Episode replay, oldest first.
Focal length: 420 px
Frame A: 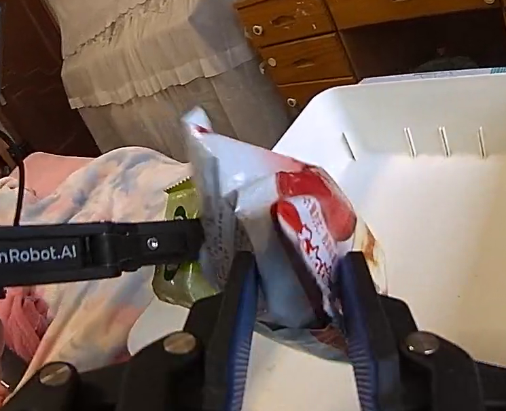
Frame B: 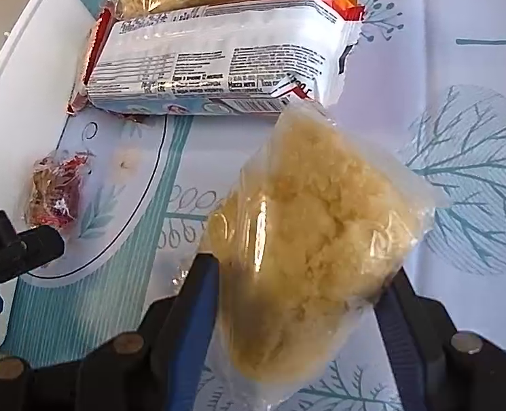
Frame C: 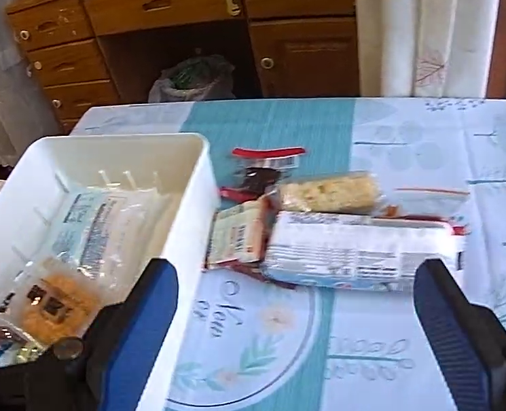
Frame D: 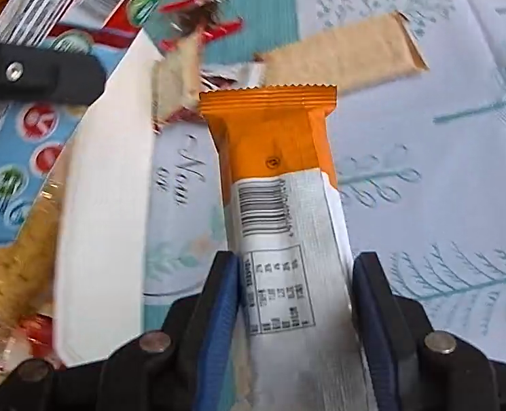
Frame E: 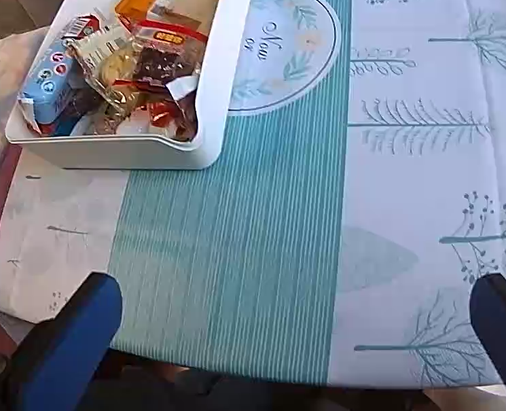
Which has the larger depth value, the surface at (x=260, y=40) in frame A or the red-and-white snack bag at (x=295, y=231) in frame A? surface at (x=260, y=40) in frame A
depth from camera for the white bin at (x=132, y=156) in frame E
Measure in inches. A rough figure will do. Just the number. 15
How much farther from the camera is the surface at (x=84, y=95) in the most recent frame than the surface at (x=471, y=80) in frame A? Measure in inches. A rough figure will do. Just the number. 6
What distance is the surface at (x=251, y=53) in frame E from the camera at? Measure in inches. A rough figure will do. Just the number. 18
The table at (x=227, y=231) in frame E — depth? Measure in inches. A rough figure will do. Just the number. 15
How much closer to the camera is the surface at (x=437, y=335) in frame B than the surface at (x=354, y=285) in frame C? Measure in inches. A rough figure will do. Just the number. 10
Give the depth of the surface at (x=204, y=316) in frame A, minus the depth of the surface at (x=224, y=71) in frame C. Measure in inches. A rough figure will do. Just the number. -53
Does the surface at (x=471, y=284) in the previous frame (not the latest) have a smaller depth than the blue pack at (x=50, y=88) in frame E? yes
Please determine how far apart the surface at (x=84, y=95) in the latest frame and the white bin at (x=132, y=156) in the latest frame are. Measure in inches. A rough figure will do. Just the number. 6
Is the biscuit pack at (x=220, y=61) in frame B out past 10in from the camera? no
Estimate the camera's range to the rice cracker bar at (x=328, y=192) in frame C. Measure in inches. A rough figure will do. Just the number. 14
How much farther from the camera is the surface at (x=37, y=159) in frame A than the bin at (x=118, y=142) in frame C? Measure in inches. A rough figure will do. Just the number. 55
